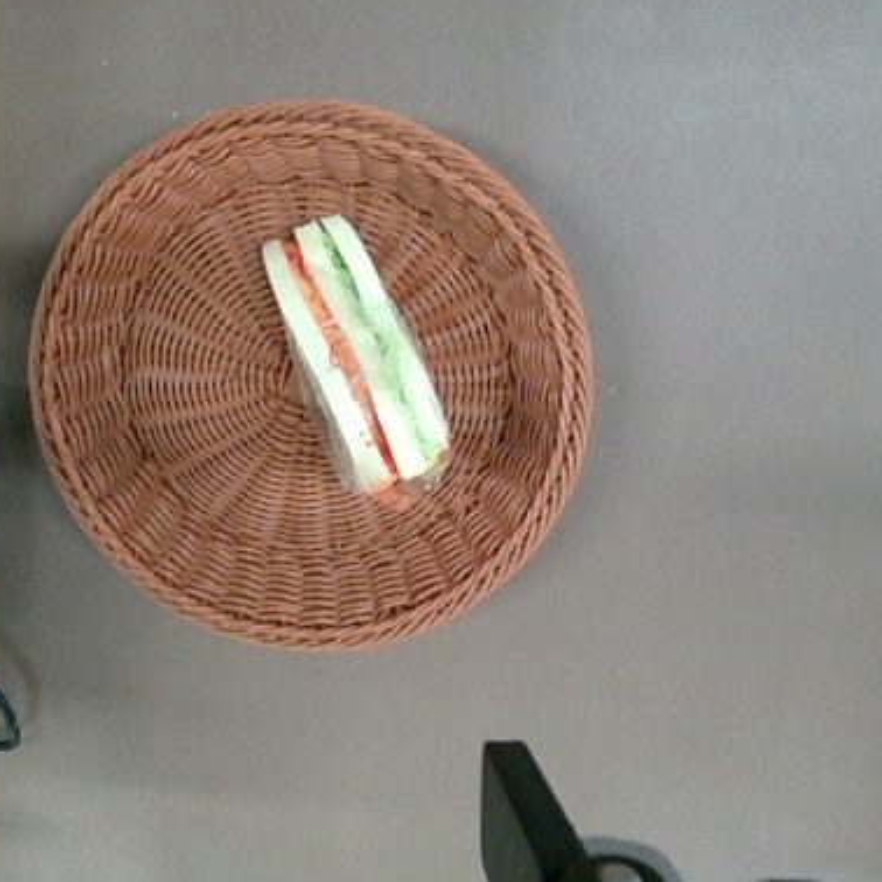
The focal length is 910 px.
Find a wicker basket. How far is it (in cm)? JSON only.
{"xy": [129, 463], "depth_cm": 52.3}
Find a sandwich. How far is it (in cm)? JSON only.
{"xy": [355, 353], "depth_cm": 42.0}
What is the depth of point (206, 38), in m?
0.462
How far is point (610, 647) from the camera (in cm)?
56.1
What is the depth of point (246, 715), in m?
0.598
